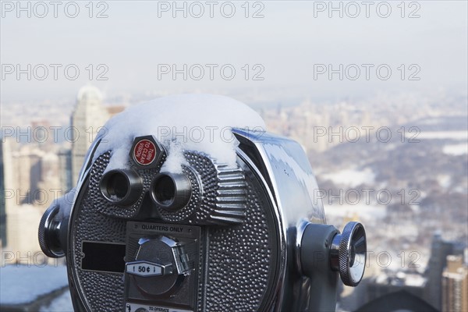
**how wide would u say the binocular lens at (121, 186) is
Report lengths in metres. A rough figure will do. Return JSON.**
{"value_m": 0.05}

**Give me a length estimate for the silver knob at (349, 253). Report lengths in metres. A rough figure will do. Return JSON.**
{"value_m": 0.07}

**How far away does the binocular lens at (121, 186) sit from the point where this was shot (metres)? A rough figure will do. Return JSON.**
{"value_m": 1.12}

